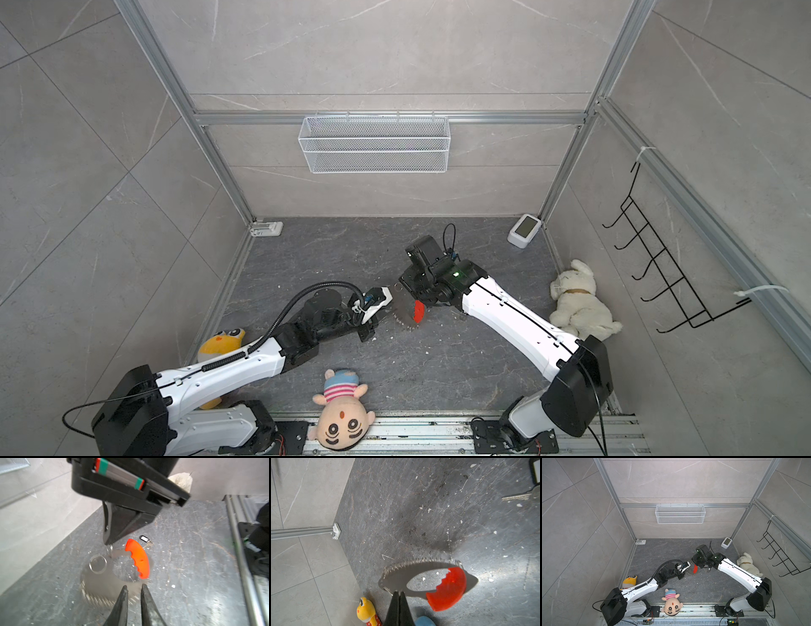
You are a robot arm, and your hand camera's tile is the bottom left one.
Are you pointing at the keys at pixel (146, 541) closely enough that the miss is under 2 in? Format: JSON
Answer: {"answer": false}
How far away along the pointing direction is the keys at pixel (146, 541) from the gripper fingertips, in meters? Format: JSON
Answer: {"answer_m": 0.278}
